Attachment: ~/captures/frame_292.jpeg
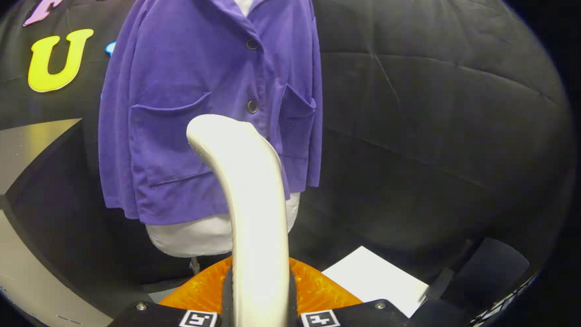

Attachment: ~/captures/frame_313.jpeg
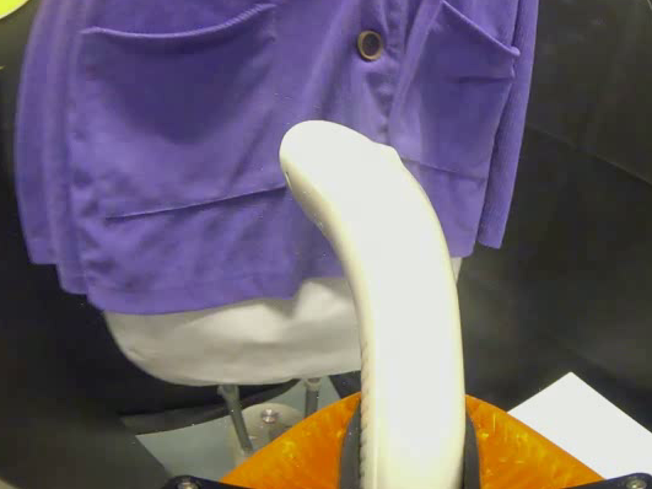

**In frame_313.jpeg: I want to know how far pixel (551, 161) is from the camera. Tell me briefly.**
Roughly 549 millimetres from the viewpoint.

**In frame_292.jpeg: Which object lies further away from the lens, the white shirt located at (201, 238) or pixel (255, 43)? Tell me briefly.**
The white shirt located at (201, 238), by depth.

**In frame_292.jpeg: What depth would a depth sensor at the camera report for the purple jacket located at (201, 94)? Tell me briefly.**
Estimated at 297 millimetres.

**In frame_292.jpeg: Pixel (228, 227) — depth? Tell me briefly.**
Estimated at 414 millimetres.

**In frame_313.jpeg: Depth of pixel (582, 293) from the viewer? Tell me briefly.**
I'd estimate 542 millimetres.

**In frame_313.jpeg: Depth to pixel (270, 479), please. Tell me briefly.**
About 90 millimetres from the camera.

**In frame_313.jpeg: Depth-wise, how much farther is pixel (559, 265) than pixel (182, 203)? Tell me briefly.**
The gap is 419 millimetres.

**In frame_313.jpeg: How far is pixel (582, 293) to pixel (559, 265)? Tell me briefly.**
That's roughly 66 millimetres.

